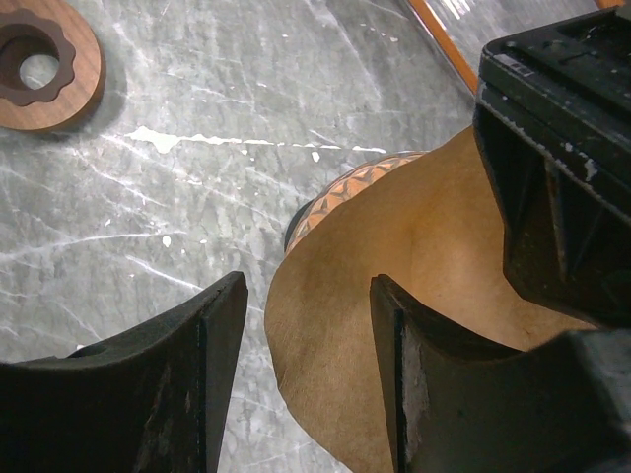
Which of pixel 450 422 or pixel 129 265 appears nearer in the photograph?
pixel 450 422

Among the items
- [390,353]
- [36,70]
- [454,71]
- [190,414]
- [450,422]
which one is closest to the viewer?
[450,422]

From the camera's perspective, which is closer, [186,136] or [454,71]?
[186,136]

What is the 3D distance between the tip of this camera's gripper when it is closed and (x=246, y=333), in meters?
0.20

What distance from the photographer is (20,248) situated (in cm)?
29.3

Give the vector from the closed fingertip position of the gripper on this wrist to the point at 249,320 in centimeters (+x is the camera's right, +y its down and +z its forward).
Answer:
(-5.8, 5.6, 17.6)

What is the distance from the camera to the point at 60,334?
299 millimetres

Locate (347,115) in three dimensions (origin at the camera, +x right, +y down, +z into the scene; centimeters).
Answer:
(2.2, -10.3, 33.9)

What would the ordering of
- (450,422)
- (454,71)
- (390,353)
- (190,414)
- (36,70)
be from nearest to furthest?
(450,422) → (190,414) → (390,353) → (36,70) → (454,71)

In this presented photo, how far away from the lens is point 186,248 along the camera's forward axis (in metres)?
0.32

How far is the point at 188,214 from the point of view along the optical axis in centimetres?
31.5

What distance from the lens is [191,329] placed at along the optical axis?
0.09m

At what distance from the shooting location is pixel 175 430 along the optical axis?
0.08 metres

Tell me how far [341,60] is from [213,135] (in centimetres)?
12.9

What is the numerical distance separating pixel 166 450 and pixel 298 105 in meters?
0.30

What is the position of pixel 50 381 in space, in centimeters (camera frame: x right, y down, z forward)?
(-3.2, 1.7, 4.5)

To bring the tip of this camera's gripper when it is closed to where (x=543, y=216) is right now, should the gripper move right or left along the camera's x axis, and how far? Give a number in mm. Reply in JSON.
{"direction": "right", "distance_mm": 59}

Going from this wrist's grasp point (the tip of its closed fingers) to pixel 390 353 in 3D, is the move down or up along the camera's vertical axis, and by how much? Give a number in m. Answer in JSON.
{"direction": "down", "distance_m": 0.017}

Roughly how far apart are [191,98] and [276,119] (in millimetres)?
70

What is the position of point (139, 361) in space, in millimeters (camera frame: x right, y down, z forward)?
(-32, 22, 67)

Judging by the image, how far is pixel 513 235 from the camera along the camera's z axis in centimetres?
11.2

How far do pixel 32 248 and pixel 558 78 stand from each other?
0.35m

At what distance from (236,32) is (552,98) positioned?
1.038 ft

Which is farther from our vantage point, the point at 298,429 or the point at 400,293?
the point at 298,429

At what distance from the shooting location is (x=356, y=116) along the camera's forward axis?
0.34 metres

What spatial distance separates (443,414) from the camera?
65 millimetres
